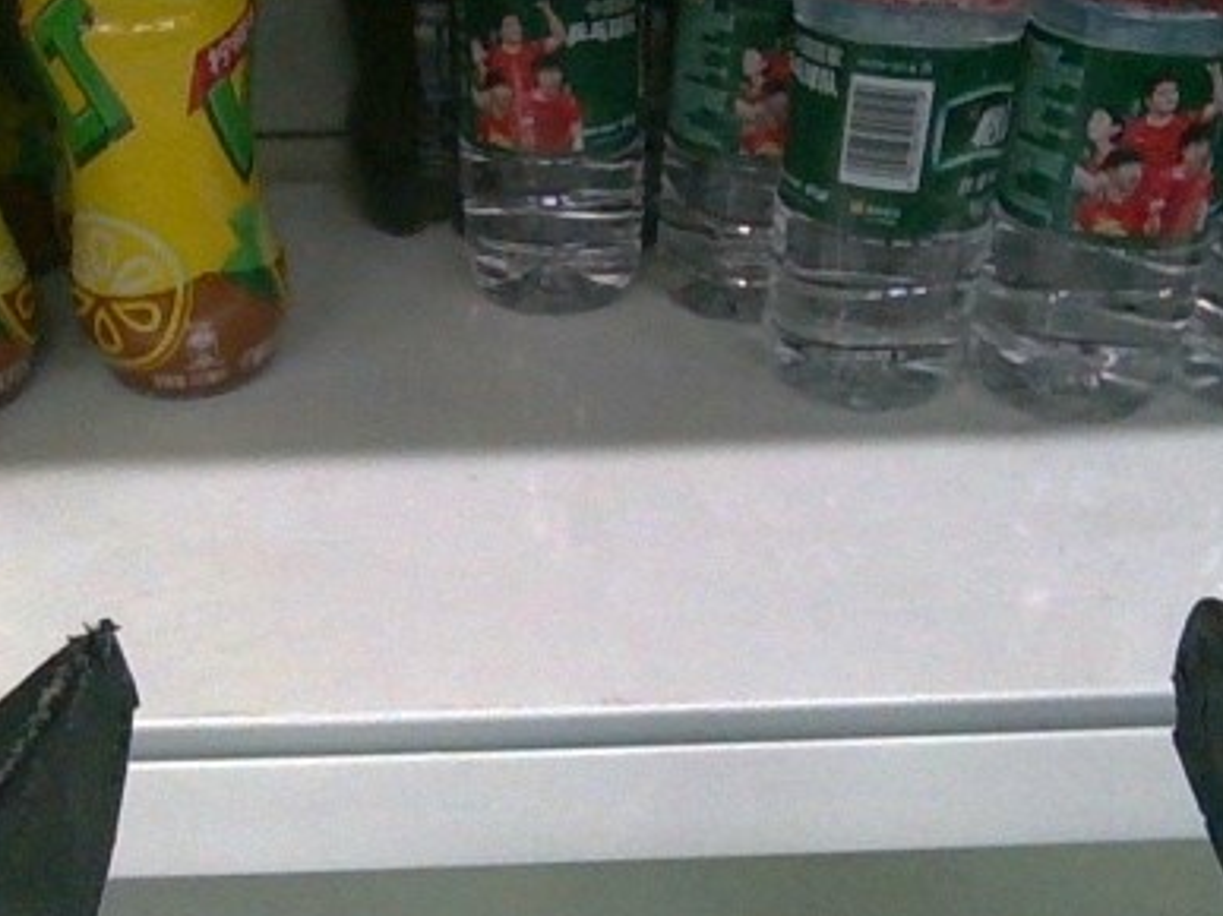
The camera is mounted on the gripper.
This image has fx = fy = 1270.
Operator: Report the vector from the camera to the green label as three numbers in centimetres, with axes x forward, y left, z up.
Robot: (34.2, -10.0, 7.5)
